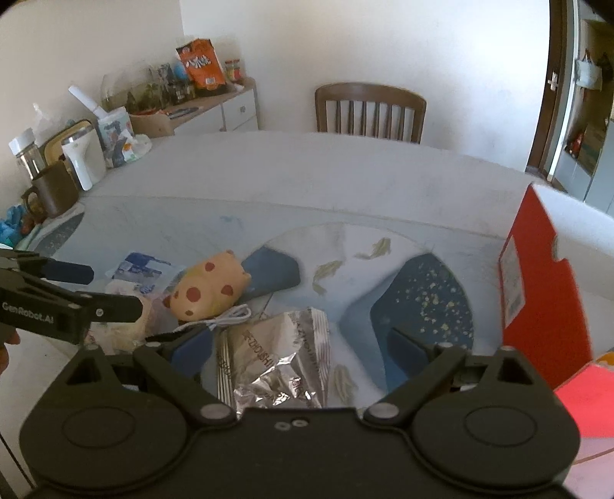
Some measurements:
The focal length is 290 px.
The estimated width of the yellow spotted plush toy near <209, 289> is 4.8 cm.
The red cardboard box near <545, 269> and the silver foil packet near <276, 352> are 21.7 cm apart.
